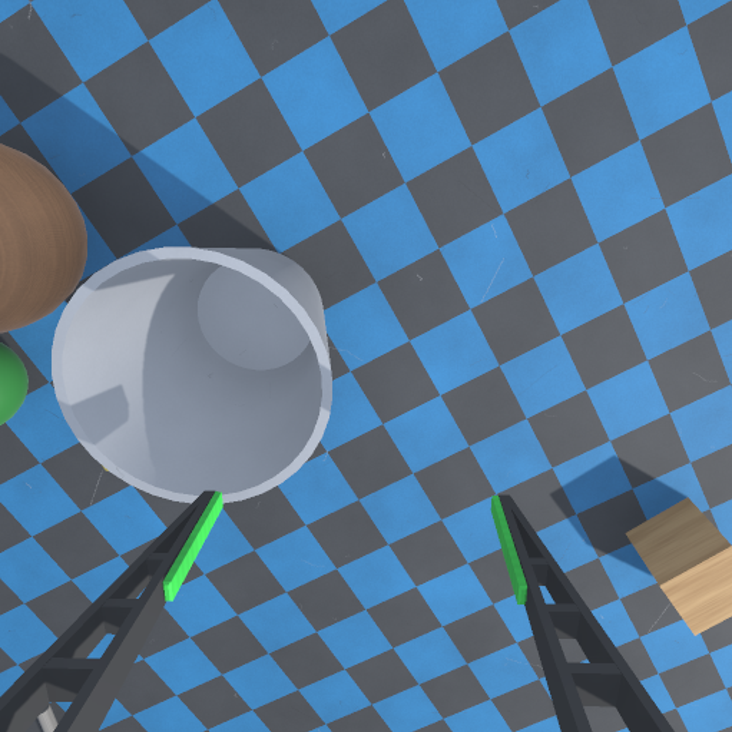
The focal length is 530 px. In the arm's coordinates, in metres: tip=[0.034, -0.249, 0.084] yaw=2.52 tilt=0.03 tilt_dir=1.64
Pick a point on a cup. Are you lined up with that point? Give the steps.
Cup: at (196, 370)
Going straight down, the gripper lands at: (368, 384)
Error right in the picture: about -0.067 m
Error up in the picture: about 0.015 m
Picture right, in the arm's axes = (cos(yaw), sin(yaw)) = (cos(2.52), sin(2.52)) = (-0.813, 0.582)
Picture up, in the arm's axes = (-sin(yaw), cos(yaw)) = (-0.582, -0.813)
Move = error right * picture right + error up * picture up = -0.067 * (-0.813, 0.582) + 0.015 * (-0.582, -0.813) = (0.046, -0.051) m
Goal = tip + move = (0.034, -0.249) + (0.046, -0.051) = (0.080, -0.300) m
Length of the move = sqrt(0.046^2 + (-0.051)^2) = 0.069 m
Lined up (within 0.02 m)? 0.069 >= 0.02, so no
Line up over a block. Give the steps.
Block: at (695, 566)
Going straight down, the gripper lands at: (368, 384)
Error right in the picture: about 0.143 m
Error up in the picture: about -0.067 m
Picture right, in the arm's axes = (cos(yaw), sin(yaw)) = (cos(2.52), sin(2.52)) = (-0.813, 0.582)
Picture up, in the arm's axes = (-sin(yaw), cos(yaw)) = (-0.582, -0.813)
Move = error right * picture right + error up * picture up = 0.143 * (-0.813, 0.582) + (-0.067) * (-0.582, -0.813) = (-0.077, 0.138) m
Goal = tip + move = (0.034, -0.249) + (-0.077, 0.138) = (-0.043, -0.111) m
Length of the move = sqrt((-0.077)^2 + 0.138^2) = 0.158 m
Lined up before the move (within 0.02 m)? 0.158 >= 0.02, so no
